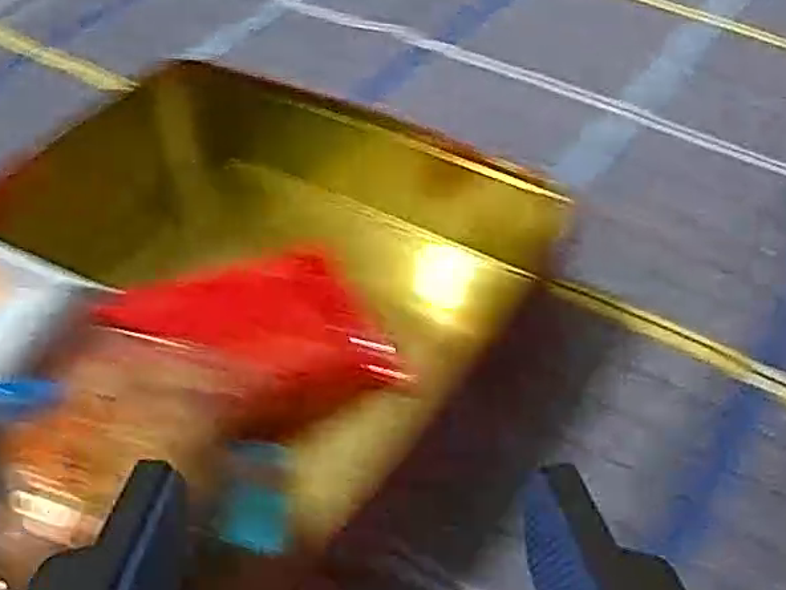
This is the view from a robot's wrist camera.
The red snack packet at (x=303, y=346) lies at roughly ten inches from the camera.
